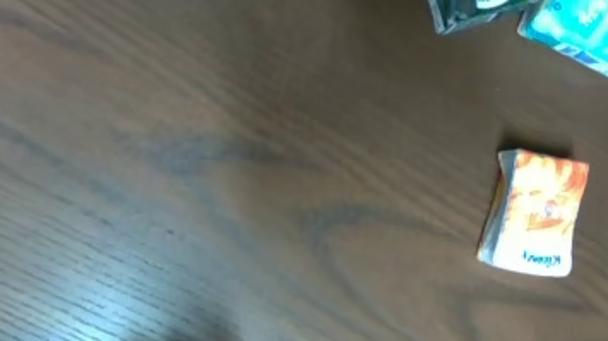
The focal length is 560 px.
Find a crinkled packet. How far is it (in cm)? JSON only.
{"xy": [543, 182], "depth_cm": 33.6}
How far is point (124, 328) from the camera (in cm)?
33.3
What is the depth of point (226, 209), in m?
0.34
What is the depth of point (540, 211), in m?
0.34
